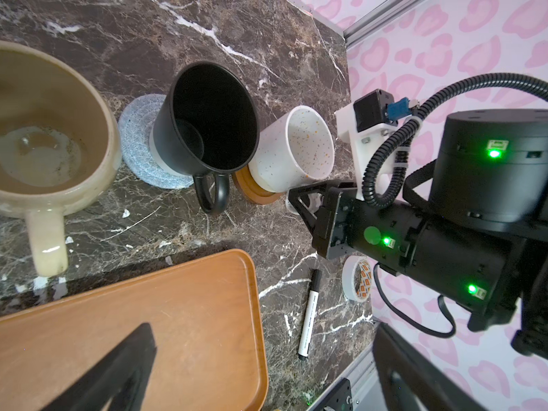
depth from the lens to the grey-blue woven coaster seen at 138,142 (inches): 9.6
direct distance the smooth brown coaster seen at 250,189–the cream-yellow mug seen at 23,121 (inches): 9.4
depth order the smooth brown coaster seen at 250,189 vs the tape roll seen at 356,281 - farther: tape roll
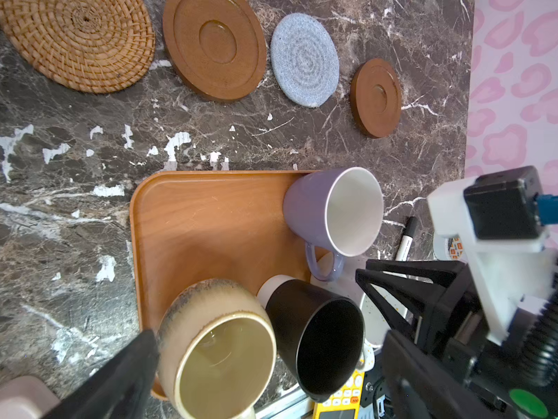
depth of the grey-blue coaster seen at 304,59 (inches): 11.9
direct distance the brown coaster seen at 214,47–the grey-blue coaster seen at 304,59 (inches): 4.7
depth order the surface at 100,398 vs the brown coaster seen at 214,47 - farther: brown coaster seen at 214,47
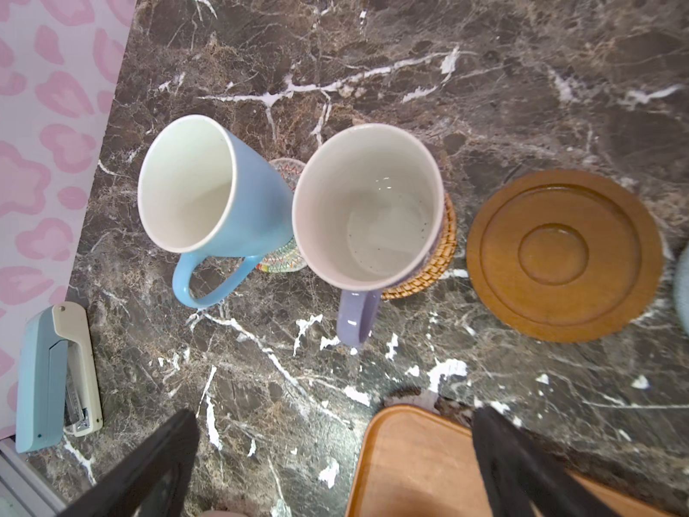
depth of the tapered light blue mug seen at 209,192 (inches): 9.3
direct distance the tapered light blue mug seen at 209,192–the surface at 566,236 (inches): 10.5
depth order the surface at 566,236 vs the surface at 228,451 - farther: surface at 228,451
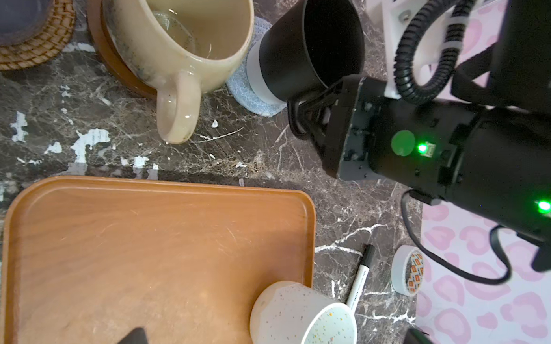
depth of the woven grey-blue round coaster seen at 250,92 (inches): 12.4
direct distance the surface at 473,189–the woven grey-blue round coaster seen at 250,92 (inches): 9.4
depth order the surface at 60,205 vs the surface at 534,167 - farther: surface at 60,205
